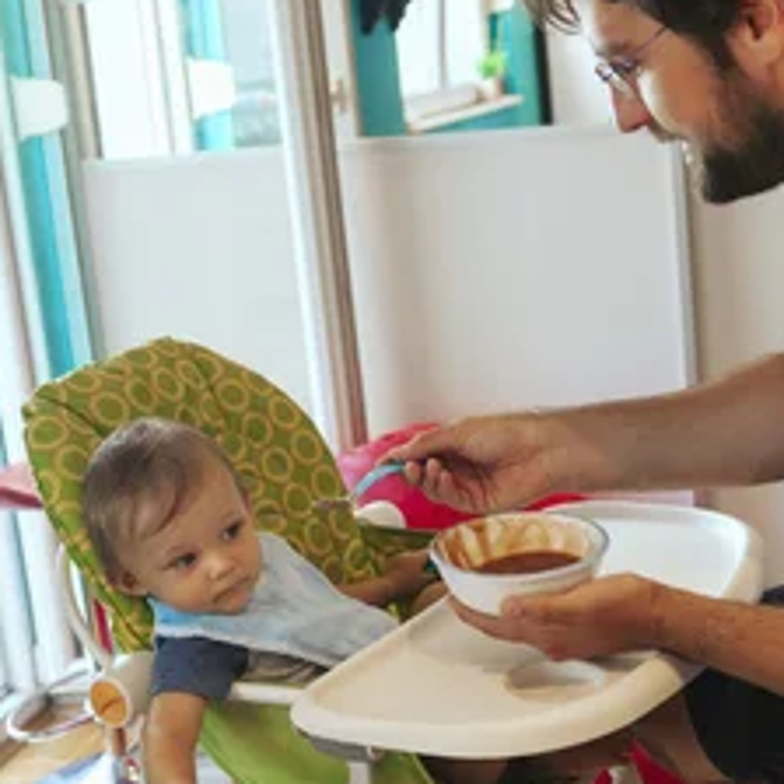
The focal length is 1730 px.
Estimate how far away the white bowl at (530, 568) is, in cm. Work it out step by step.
Edges: (443, 584), (602, 527)
Actual size ≈ 15.8 cm
Size in pixels = √((602 - 443)² + (584 - 527)²) = 169 px
Distance from the camera = focal length · actual size / size in pixels = 1730 · 15.8 / 169 = 161.7 cm
